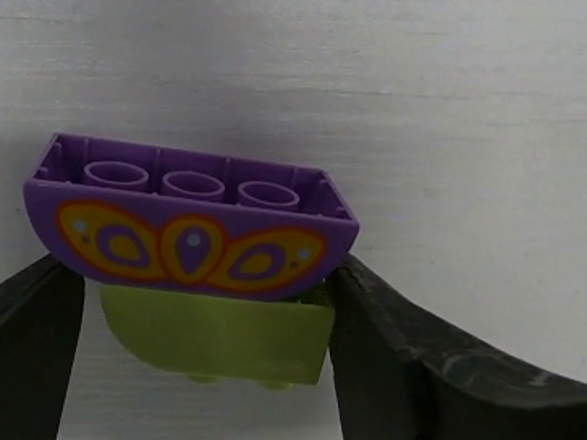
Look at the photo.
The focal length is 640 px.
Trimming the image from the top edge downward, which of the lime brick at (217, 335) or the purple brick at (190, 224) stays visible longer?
the lime brick
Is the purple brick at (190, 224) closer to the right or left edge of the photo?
left
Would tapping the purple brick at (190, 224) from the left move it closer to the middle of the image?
yes
